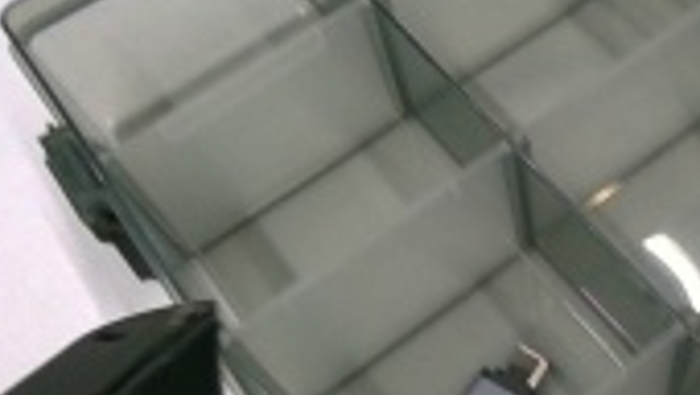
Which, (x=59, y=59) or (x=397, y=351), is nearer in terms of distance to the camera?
(x=397, y=351)

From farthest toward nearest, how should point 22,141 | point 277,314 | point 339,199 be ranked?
point 22,141 > point 339,199 > point 277,314

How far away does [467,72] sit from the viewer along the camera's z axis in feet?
0.74

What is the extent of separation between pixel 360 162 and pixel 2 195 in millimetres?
90

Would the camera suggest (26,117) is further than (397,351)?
Yes

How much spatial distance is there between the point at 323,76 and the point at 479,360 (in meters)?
0.07

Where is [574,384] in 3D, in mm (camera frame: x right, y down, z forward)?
(47, 39, 180)

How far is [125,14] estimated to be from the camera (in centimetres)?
22.4

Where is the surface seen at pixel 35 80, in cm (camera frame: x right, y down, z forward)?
(-6.2, -2.3, 20.5)

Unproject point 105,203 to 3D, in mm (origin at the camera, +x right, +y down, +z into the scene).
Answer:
(-47, 2, 193)

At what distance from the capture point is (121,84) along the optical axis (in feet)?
0.78

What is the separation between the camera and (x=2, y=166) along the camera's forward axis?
25.0 centimetres

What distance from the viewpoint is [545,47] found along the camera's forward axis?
0.744 feet

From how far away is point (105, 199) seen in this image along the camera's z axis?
0.628 ft

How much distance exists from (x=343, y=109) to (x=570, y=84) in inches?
2.21

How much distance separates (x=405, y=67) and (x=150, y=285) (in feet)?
0.25

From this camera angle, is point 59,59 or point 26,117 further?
point 26,117

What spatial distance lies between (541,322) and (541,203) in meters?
0.03

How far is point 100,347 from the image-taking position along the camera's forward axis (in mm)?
83

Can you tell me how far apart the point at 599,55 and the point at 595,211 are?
4.5 centimetres

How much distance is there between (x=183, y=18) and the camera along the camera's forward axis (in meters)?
0.23

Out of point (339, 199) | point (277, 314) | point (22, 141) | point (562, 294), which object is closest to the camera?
point (277, 314)

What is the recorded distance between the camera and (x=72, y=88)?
227 mm
